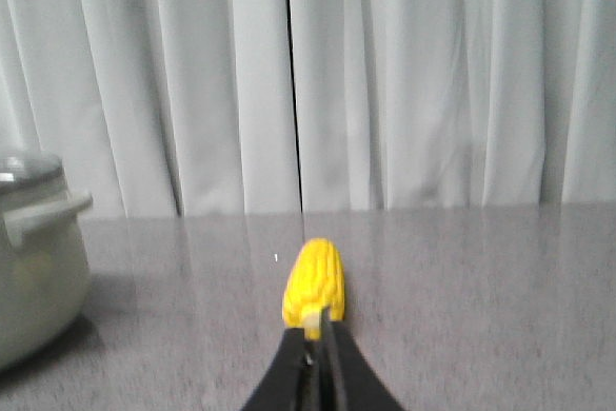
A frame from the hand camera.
Would the gripper have to move left or right to meet the pot seen at (31, 266)?
Left
fingertips to the yellow corn seen at (314, 290), forward component along the approach axis only? No need to be exact.
0.26 m
From where this photo was taken, how far away is the pot seen at (31, 266)? No need to be exact.
0.39 m
